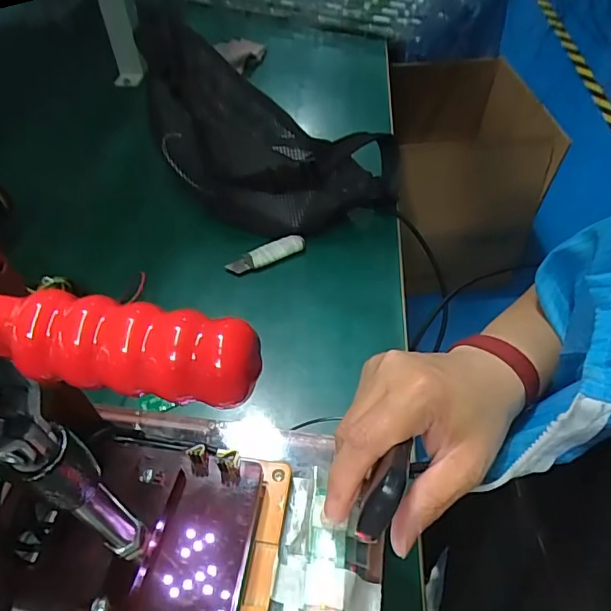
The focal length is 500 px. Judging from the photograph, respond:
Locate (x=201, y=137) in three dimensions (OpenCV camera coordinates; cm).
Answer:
(-11.2, -18.1, 53.5)

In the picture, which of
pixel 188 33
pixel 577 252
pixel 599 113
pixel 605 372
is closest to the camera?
pixel 605 372

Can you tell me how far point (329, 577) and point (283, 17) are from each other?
829 mm

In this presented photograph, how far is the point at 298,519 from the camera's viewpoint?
11.46 inches

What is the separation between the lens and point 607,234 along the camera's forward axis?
0.295m

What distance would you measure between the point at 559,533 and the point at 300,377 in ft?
0.851

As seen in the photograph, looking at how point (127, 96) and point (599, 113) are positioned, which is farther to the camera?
point (599, 113)

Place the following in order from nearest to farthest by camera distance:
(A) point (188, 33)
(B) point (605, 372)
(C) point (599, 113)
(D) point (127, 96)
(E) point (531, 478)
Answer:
(B) point (605, 372)
(E) point (531, 478)
(A) point (188, 33)
(D) point (127, 96)
(C) point (599, 113)

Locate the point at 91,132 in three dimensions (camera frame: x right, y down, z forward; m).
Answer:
(-0.372, -0.300, 0.863)

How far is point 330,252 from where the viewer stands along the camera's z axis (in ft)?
1.792

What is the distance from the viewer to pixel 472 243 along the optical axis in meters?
1.271

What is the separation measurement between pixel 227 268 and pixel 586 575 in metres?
0.409

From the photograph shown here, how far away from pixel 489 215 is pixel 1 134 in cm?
101.9

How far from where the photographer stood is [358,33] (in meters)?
0.806

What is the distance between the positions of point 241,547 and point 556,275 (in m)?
0.269

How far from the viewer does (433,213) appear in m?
1.123

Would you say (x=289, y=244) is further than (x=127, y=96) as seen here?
No

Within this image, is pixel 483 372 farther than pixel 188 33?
No

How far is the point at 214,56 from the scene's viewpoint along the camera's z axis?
1.703 ft

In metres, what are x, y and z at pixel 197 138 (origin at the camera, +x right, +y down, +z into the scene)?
(-0.116, -0.180, 0.537)

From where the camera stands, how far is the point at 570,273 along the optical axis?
0.334 metres

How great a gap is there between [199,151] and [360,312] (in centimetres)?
24.6

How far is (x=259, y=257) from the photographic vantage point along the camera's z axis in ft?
1.747
